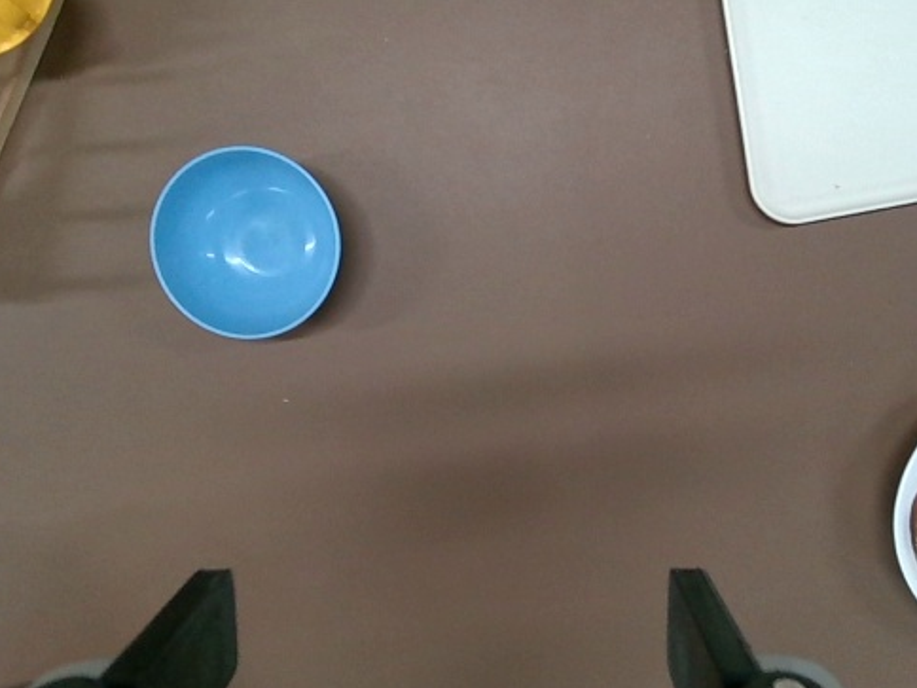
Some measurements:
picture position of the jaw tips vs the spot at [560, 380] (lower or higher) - lower
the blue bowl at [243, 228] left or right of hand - left
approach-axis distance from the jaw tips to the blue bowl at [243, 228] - 39 centimetres
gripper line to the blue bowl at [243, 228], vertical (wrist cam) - 9 centimetres up
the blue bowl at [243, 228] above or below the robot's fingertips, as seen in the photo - above
